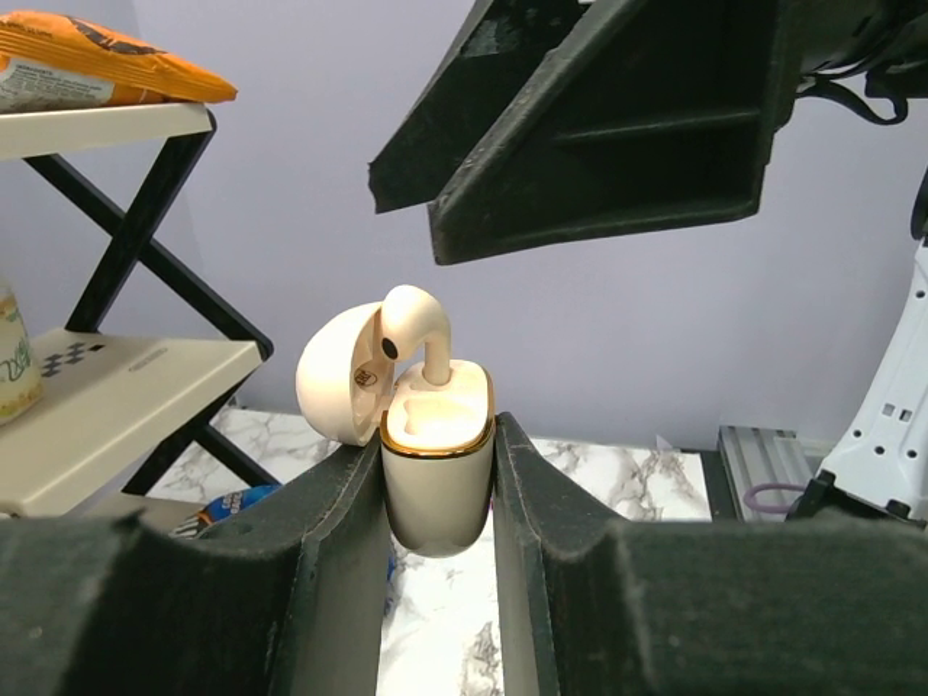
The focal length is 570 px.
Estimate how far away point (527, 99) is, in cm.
12.5
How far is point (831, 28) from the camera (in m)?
0.156
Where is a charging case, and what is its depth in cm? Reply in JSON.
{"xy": [437, 428], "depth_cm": 11.2}
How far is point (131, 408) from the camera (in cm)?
42.3
